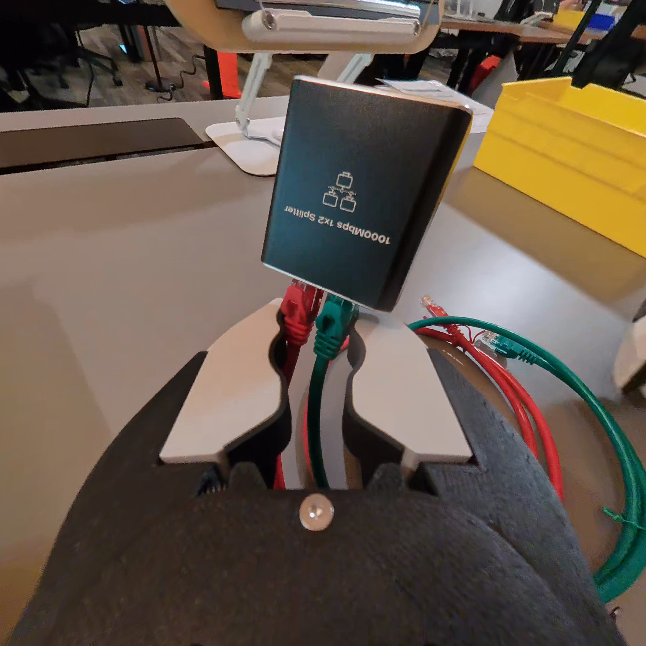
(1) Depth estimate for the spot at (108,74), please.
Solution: Approx. 99.7 inches.
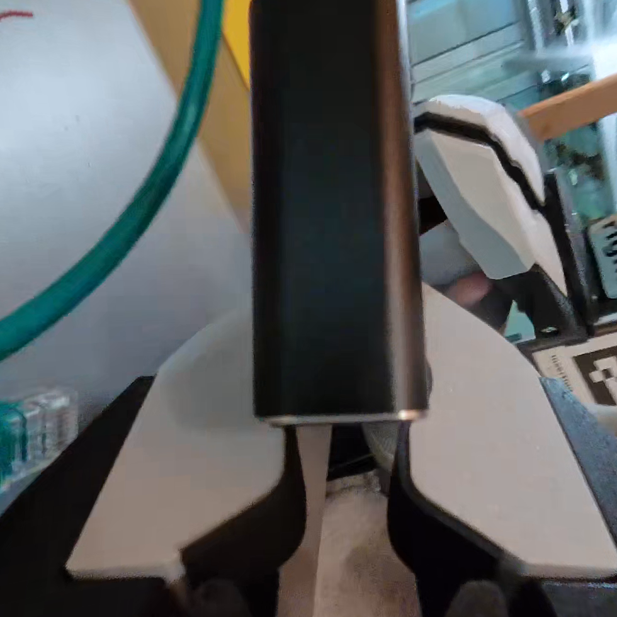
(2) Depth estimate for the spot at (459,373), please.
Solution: Approx. 3.6 inches.
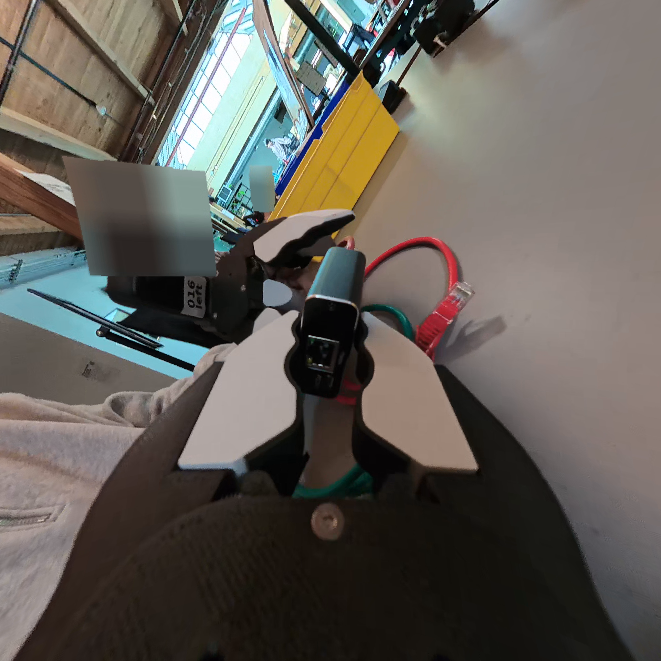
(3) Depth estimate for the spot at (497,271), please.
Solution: Approx. 6.6 inches.
